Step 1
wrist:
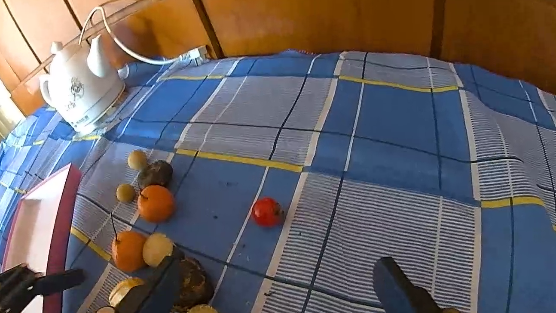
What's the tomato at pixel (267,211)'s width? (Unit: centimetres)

2.8 centimetres

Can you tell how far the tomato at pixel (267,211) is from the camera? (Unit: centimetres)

21.9 centimetres

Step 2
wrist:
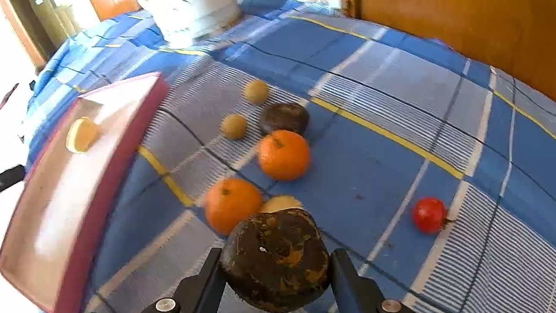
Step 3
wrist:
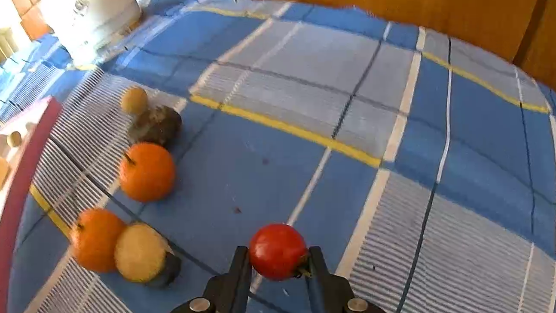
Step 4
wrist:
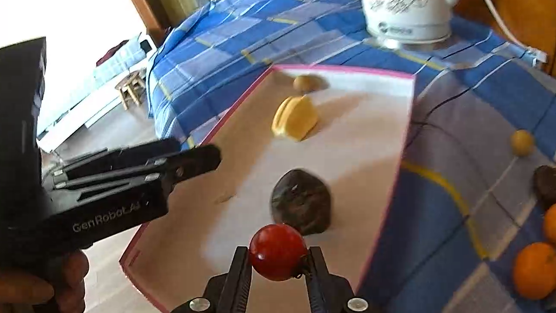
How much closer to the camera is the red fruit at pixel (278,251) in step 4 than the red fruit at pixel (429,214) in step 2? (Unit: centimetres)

5.3 centimetres

